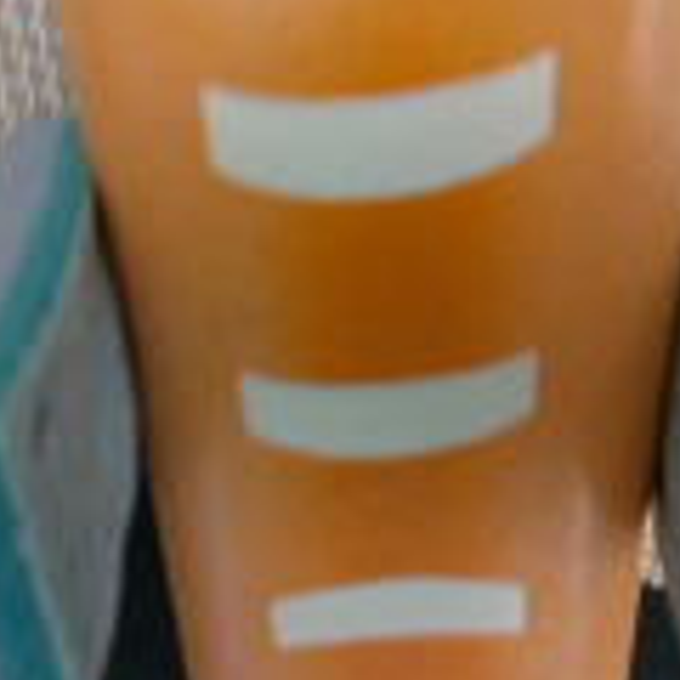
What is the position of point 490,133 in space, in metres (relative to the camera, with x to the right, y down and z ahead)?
(0.012, -0.012, 0.054)

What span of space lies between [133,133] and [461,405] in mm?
33

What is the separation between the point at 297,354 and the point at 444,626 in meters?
0.028

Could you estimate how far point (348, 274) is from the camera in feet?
0.189

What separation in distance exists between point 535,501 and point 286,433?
25mm

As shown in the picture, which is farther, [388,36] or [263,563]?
[263,563]

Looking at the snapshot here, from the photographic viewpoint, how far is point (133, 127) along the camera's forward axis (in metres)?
0.058

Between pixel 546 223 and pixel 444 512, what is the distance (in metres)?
0.023

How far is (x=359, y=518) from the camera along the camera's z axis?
0.067 meters

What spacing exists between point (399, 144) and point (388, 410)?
0.018m

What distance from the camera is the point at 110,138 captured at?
60 millimetres

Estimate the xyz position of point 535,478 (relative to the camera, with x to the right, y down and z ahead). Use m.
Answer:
(0.019, 0.010, 0.067)

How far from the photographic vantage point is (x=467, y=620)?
0.235 ft

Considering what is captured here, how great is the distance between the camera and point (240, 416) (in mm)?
65

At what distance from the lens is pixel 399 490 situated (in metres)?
0.066

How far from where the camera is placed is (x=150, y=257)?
6.2 cm

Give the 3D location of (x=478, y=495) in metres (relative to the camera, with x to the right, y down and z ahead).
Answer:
(0.013, 0.011, 0.066)

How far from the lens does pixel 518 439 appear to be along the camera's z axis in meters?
0.065
